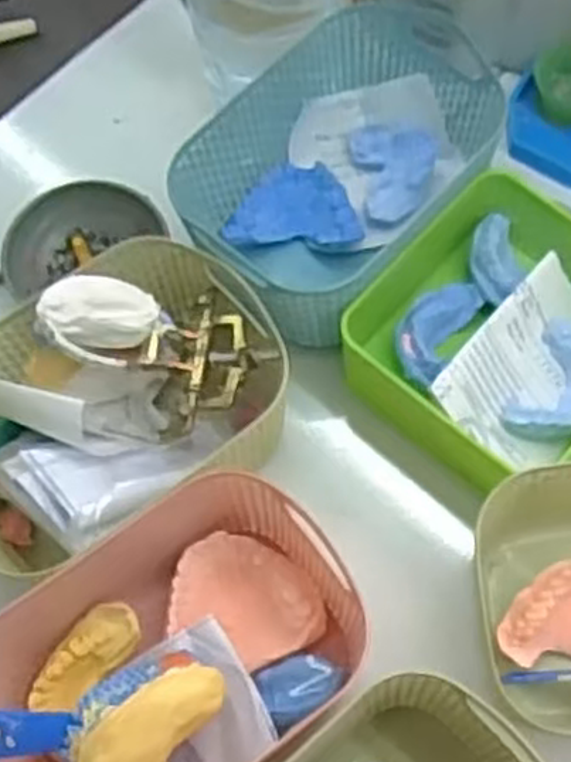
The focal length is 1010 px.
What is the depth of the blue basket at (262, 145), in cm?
55.0
